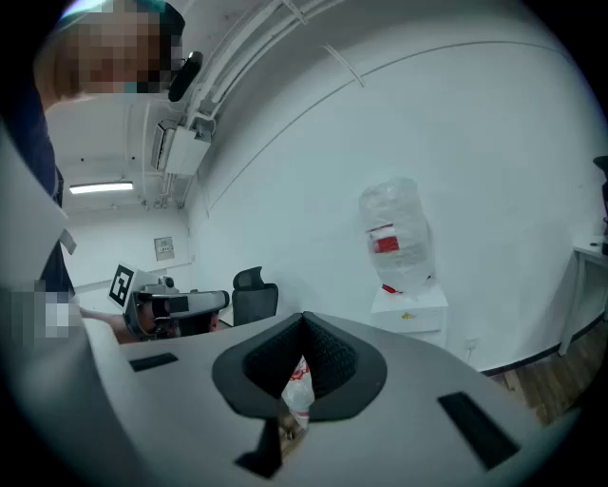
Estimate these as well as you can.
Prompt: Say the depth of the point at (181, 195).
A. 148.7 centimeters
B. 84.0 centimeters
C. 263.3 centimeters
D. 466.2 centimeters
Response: C.

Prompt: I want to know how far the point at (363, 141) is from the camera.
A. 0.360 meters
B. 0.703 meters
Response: B.

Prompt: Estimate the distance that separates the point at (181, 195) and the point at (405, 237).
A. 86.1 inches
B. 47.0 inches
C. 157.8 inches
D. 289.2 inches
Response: C.

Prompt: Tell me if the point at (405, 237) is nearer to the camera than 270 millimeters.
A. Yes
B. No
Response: B.

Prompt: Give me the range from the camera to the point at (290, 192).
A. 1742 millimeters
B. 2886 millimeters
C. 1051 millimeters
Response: C.

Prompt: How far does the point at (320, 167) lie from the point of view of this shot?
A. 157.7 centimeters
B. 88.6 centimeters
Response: B.

